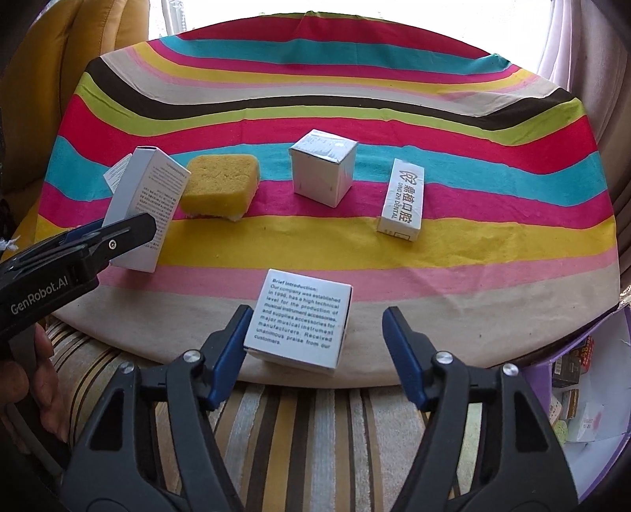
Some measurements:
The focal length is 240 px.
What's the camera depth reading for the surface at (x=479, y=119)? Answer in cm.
The surface at (x=479, y=119) sits 32.8 centimetres from the camera.
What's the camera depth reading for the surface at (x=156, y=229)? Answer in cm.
The surface at (x=156, y=229) sits 13.6 centimetres from the camera.
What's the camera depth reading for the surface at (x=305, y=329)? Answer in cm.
The surface at (x=305, y=329) sits 9.7 centimetres from the camera.
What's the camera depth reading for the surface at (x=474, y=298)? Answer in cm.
The surface at (x=474, y=298) sits 14.5 centimetres from the camera.
